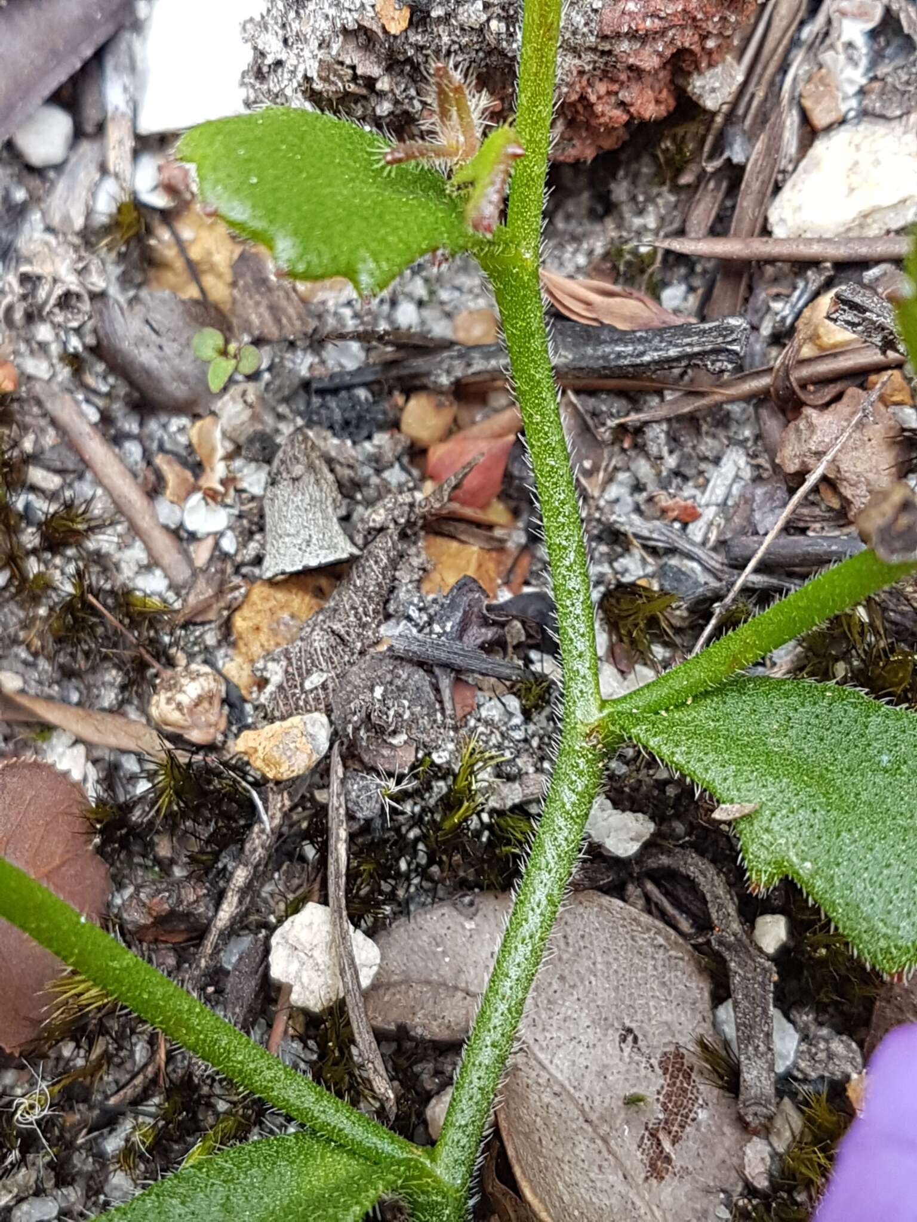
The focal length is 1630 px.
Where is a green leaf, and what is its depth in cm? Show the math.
Pixel: (323, 194)
Edge pixels: (179, 143), (467, 248)
Apparent size = sqrt((467 - 179)**2 + (248 - 143)**2) = 307 px
Real size ~ 2.0 cm
Distance from the camera = focal length * real size / apparent size = 1630 * 2.0 / 307 = 10.6 cm
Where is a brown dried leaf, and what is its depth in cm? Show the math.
Pixel: (605, 304)
Edge pixels: (542, 286), (692, 321)
Apparent size = sqrt((692 - 542)**2 + (321 - 286)**2) = 154 px
Real size ~ 1.3 cm
Distance from the camera = focal length * real size / apparent size = 1630 * 1.3 / 154 = 13.8 cm
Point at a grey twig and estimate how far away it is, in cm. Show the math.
Pixel: (571, 355)
Edge pixels: (311, 385), (747, 338)
Apparent size = sqrt((747 - 311)**2 + (385 - 338)**2) = 439 px
Real size ~ 3.5 cm
Distance from the camera = focal length * real size / apparent size = 1630 * 3.5 / 439 = 13.0 cm
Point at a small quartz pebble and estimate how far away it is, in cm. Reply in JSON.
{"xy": [317, 958], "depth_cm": 12.2}
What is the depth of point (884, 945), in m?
0.104
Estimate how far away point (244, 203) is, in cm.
10.2
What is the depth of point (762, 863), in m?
0.107
